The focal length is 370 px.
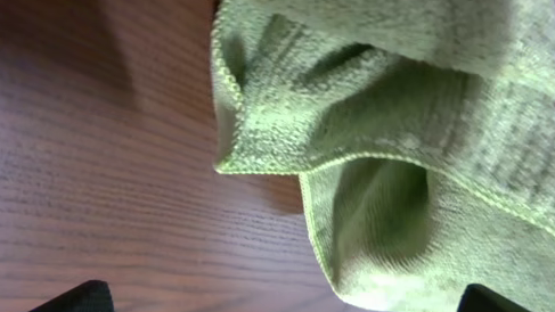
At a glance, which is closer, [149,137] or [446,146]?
[446,146]

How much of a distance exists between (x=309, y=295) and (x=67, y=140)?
0.788 ft

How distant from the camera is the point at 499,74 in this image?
0.373ft

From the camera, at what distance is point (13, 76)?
10.4 centimetres

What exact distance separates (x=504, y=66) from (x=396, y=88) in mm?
34

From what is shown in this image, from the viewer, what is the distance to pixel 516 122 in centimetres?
12.1

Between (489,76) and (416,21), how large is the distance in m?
0.032

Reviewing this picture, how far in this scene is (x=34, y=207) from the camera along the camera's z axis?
0.422 ft

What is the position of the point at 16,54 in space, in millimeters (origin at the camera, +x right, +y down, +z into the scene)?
(-71, -28, 101)

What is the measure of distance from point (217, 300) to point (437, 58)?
0.621ft

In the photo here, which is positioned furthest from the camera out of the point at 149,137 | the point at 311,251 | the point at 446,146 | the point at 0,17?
the point at 311,251

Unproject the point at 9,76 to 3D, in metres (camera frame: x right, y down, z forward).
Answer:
(-0.074, -0.022, 0.103)

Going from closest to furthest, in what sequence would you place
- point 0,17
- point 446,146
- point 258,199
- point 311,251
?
point 0,17
point 446,146
point 258,199
point 311,251

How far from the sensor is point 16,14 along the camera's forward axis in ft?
0.316

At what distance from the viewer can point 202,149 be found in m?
0.156

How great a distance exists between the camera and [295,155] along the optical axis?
143 millimetres

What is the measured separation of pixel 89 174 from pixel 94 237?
0.105ft

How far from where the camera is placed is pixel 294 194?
211mm

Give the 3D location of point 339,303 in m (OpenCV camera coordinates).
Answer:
(0.060, 0.145, 0.356)

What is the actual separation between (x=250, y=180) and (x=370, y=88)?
0.250 ft

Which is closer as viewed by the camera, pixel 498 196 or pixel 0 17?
pixel 0 17

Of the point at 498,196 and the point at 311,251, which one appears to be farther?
the point at 311,251

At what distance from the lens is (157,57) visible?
0.404ft
